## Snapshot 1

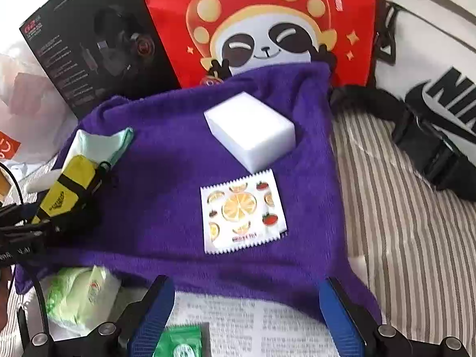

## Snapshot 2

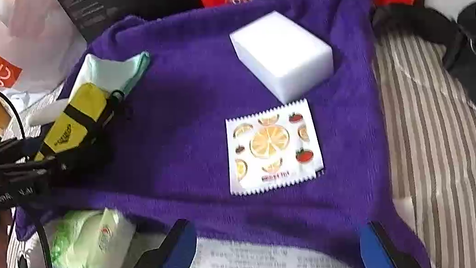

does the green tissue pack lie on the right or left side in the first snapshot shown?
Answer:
left
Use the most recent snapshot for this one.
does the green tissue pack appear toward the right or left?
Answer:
left
